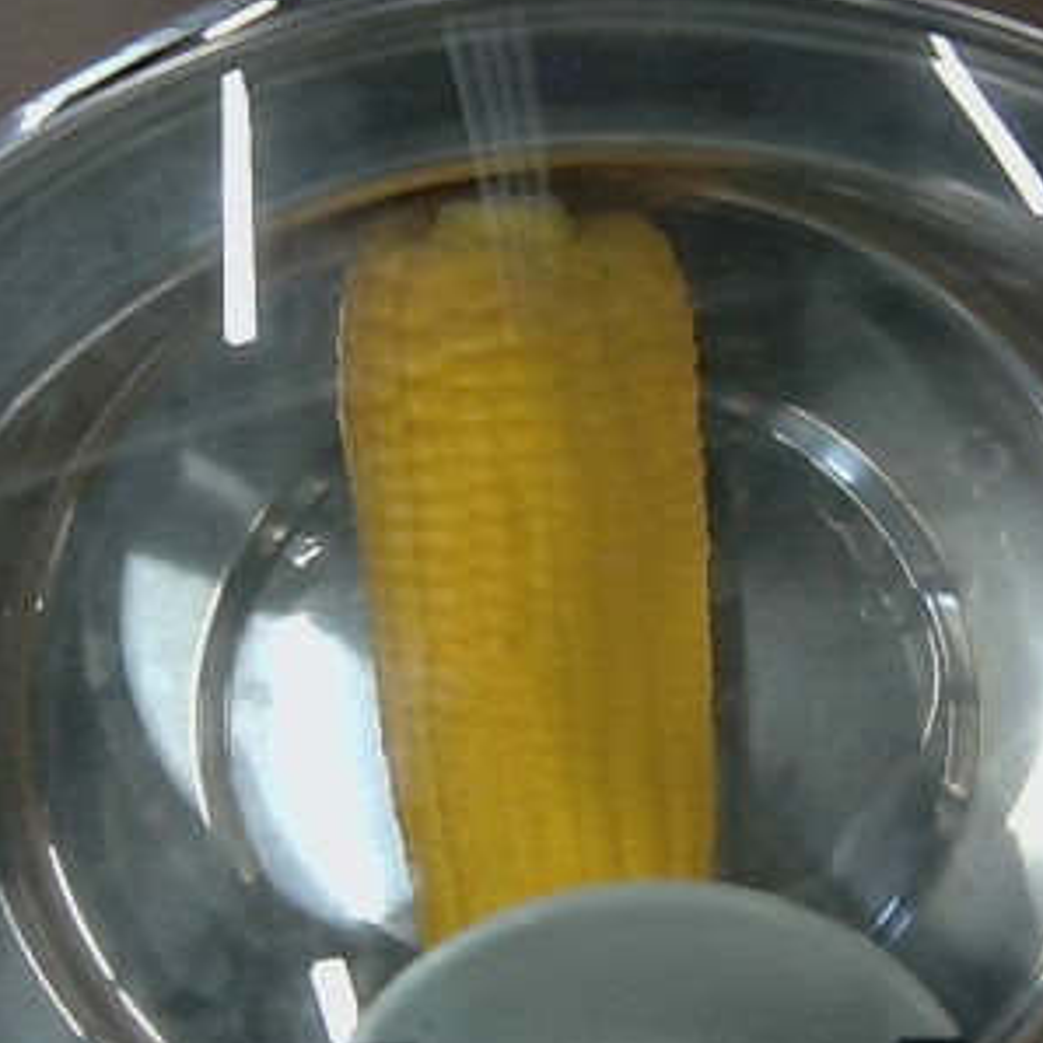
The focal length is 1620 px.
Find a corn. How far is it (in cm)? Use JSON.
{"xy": [512, 341], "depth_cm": 20.8}
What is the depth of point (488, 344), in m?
0.209
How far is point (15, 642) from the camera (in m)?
0.242
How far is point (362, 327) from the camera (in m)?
0.216
